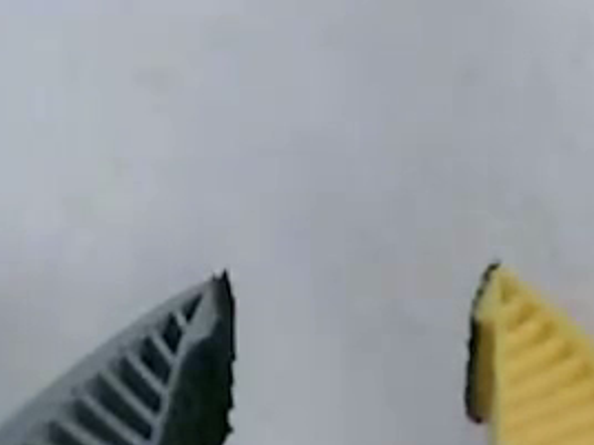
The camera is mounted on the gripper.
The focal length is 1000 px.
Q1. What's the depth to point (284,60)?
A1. I'd say 26.3 cm.

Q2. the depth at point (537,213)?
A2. I'd say 23.6 cm.

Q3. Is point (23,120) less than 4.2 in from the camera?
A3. No

